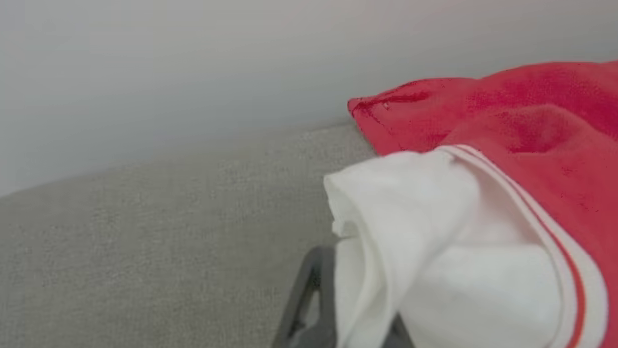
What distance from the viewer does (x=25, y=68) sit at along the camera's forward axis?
1.356 ft

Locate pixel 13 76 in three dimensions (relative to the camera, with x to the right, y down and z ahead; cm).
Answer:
(-24.1, -8.0, 41.8)

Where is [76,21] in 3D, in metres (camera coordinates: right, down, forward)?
(-0.173, -0.114, 0.380)

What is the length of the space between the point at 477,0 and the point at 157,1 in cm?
24.1

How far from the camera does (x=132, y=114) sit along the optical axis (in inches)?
17.92

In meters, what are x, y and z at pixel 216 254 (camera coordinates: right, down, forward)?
(-0.054, 0.048, 0.296)

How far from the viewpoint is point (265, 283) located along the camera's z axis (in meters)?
0.279

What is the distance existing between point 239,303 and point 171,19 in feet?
0.742

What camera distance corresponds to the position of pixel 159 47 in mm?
399

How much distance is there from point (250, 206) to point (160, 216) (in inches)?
2.34

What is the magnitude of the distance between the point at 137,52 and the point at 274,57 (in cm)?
10.9

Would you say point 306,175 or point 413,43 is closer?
point 306,175

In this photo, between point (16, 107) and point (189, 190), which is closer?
point (189, 190)

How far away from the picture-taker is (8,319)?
302mm

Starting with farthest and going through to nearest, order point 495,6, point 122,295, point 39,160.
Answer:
point 39,160 → point 495,6 → point 122,295

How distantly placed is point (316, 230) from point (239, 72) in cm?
18.4

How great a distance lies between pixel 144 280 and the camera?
0.971 ft

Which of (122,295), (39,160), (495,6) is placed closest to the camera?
(122,295)

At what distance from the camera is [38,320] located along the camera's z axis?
29.7 centimetres

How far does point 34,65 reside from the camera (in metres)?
0.410

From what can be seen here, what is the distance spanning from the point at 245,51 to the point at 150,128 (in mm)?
132

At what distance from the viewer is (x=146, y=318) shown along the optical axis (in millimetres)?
281
